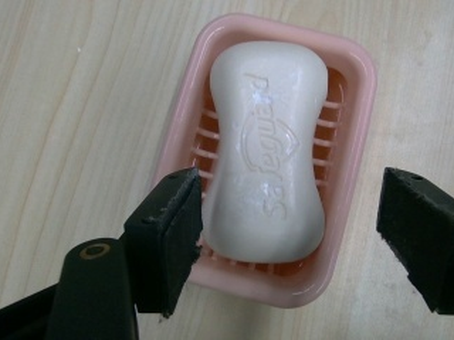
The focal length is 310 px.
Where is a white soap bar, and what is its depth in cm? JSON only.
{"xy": [263, 207], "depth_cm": 11.6}
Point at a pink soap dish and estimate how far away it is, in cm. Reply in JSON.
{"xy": [285, 285], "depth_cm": 13.1}
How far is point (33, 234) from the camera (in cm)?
16.3
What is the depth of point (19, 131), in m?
0.169
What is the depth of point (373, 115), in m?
0.167
